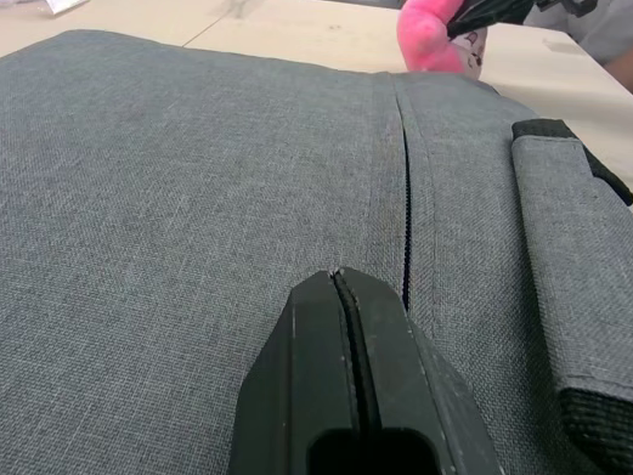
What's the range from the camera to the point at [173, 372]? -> Close to 0.09 m.
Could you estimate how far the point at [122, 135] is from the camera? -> 0.15 m from the camera.
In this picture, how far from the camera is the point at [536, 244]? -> Looks like 0.11 m.
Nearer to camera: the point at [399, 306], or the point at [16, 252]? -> The point at [399, 306] is the nearer one.
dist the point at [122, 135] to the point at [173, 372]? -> It comes to 0.09 m.
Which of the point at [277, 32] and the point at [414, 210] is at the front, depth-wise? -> The point at [414, 210] sits closer.
